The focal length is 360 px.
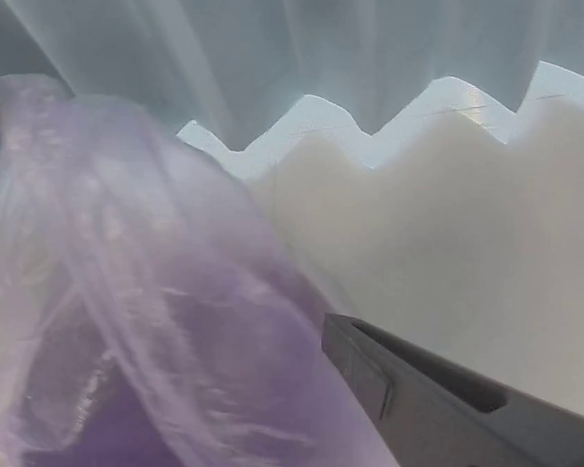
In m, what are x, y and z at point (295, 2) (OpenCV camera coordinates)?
(0.022, -0.289, 0.413)

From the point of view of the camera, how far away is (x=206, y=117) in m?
0.503

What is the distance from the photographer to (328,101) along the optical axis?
23.07 inches

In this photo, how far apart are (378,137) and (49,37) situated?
48.4cm

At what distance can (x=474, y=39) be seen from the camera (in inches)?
17.75

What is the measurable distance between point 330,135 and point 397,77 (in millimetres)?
141

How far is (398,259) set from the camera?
457 millimetres

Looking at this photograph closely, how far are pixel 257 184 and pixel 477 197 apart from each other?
299mm

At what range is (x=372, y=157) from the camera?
1.742ft

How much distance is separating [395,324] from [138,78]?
0.463 metres

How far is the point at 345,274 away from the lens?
461mm

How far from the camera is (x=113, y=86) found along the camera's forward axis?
43.7cm

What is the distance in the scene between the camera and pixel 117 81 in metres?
0.435

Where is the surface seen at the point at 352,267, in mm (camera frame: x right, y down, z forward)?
(74, 42, 463)

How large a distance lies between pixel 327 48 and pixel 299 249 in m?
0.264

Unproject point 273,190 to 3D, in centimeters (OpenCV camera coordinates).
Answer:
(-2.5, -6.1, 53.0)

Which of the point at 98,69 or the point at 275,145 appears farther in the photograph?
the point at 275,145

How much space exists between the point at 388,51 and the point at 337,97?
120mm

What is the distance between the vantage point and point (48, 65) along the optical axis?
1.182 feet
